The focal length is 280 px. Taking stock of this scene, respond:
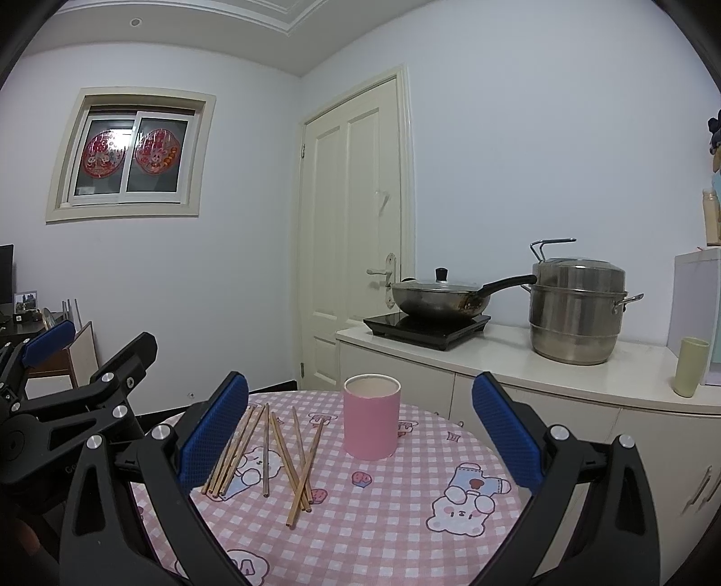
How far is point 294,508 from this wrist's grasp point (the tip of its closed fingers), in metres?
0.24

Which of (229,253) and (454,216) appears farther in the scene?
(229,253)

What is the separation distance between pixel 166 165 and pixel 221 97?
59.6cm

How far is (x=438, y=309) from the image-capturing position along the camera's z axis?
2.428 ft

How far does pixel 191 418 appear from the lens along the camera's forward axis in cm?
7.4

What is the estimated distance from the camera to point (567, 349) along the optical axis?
0.50 metres

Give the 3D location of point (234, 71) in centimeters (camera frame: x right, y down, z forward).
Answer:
(-89.5, -160.1, 136.7)

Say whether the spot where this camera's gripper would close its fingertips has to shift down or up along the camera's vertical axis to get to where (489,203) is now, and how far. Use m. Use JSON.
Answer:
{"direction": "up", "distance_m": 0.384}

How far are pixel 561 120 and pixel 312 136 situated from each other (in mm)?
1532

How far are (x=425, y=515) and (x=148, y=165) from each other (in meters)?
1.96

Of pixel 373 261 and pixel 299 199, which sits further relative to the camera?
pixel 299 199

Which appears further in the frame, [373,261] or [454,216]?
[373,261]

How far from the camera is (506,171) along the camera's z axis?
0.87 metres

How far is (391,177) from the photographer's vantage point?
1.25m

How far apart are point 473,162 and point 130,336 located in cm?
192.5

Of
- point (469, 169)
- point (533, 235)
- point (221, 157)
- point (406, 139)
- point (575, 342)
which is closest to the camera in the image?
point (575, 342)

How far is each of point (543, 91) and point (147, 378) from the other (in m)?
2.41

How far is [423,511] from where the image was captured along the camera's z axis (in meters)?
0.24

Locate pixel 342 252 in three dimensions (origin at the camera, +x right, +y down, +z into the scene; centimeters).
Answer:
(-9.0, -23.3, 153.6)

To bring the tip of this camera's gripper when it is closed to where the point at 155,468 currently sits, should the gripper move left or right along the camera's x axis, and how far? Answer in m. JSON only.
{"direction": "left", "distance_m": 0.056}

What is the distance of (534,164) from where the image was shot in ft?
2.58

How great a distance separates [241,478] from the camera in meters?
0.29

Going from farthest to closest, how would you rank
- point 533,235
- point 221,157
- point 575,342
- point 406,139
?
1. point 221,157
2. point 406,139
3. point 533,235
4. point 575,342

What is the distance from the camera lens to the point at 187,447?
0.208 feet

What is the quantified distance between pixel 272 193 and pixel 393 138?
92.7 centimetres

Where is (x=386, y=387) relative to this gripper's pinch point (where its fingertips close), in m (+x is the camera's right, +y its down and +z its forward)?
(0.041, 0.105, 0.277)

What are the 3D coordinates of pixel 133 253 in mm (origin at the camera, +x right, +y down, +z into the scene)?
(-1252, -229, 1166)
